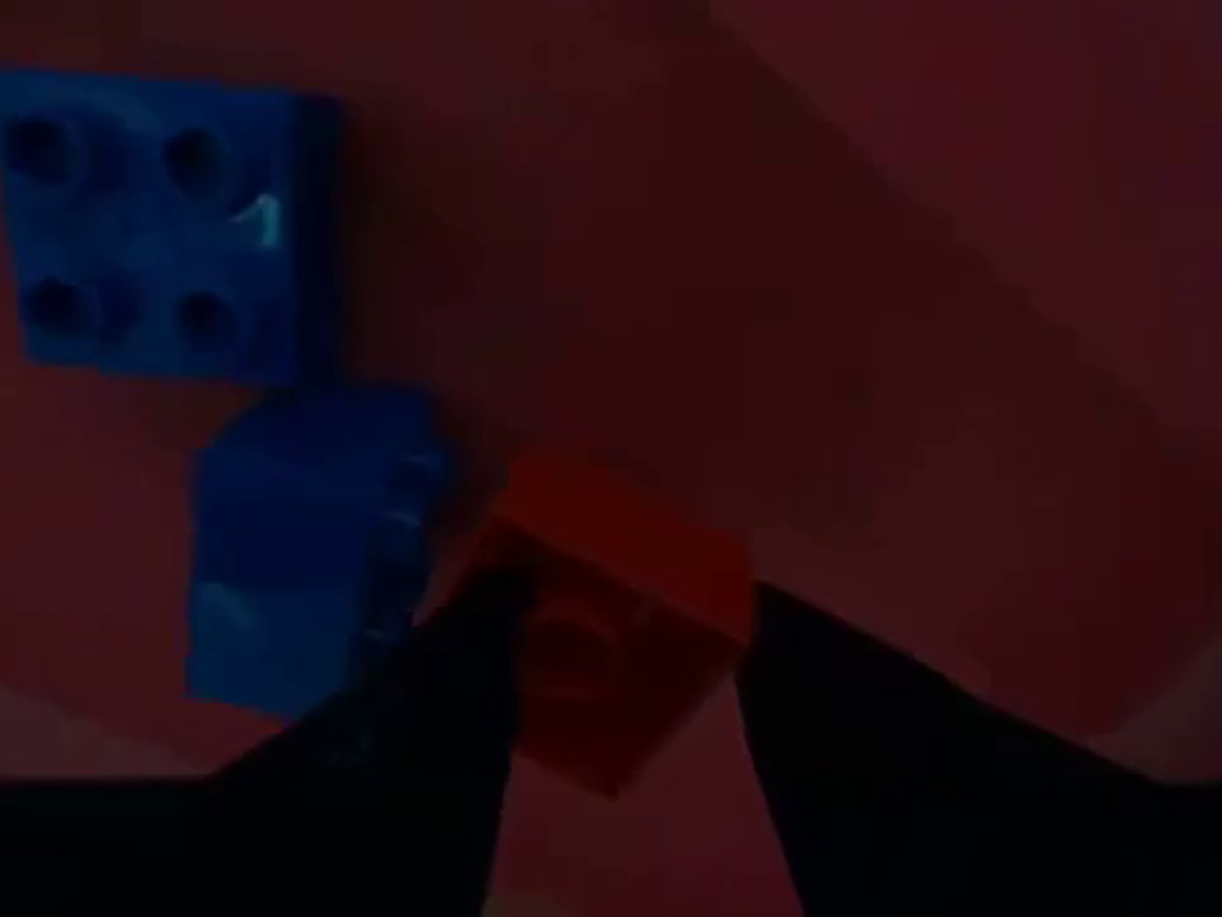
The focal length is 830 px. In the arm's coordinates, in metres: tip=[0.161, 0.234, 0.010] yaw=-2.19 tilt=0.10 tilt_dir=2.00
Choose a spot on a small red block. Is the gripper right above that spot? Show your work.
Small red block: pixel (596, 635)
Where the gripper would land: (634, 602)
Offset right in the picture: about -0.005 m
Offset up in the picture: about 0.002 m
Picture right, in the arm's axes = (cos(yaw), sin(yaw)) = (cos(-2.19), sin(-2.19)) = (-0.580, -0.814)
Picture up, in the arm's axes = (-sin(yaw), cos(yaw)) = (0.814, -0.580)
Move = offset right * picture right + offset up * picture up = -0.005 * (-0.580, -0.814) + 0.002 * (0.814, -0.580) = (0.005, 0.003) m
New position = tip + move = (0.161, 0.234) + (0.005, 0.003) = (0.166, 0.237) m
Length of the move = sqrt(0.005^2 + 0.003^2) = 0.006 m
Lined up (within 0.02 m)? 0.006 < 0.02, so yes
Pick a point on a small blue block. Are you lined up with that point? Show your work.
Small blue block: pixel (306, 574)
Where the gripper would land: (634, 602)
Offset right in the picture: about -0.039 m
Offset up in the picture: about 0.012 m
Picture right, in the arm's axes = (cos(yaw), sin(yaw)) = (cos(-2.19), sin(-2.19)) = (-0.580, -0.814)
Picture up, in the arm's axes = (-sin(yaw), cos(yaw)) = (0.814, -0.580)
Move = offset right * picture right + offset up * picture up = -0.039 * (-0.580, -0.814) + 0.012 * (0.814, -0.580) = (0.032, 0.025) m
New position = tip + move = (0.161, 0.234) + (0.032, 0.025) = (0.193, 0.259) m
Length of the move = sqrt(0.032^2 + 0.025^2) = 0.041 m
Lined up (within 0.02 m)? 0.041 >= 0.02, so no
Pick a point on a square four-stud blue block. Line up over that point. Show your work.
Square four-stud blue block: pixel (159, 227)
Where the gripper would land: (634, 602)
Offset right in the picture: about -0.053 m
Offset up in the picture: about 0.048 m
Picture right, in the arm's axes = (cos(yaw), sin(yaw)) = (cos(-2.19), sin(-2.19)) = (-0.580, -0.814)
Picture up, in the arm's axes = (-sin(yaw), cos(yaw)) = (0.814, -0.580)
Move = offset right * picture right + offset up * picture up = -0.053 * (-0.580, -0.814) + 0.048 * (0.814, -0.580) = (0.070, 0.015) m
New position = tip + move = (0.161, 0.234) + (0.070, 0.015) = (0.231, 0.249) m
Length of the move = sqrt(0.070^2 + 0.015^2) = 0.072 m
Lined up before moving (within 0.02 m)? 0.072 >= 0.02, so no
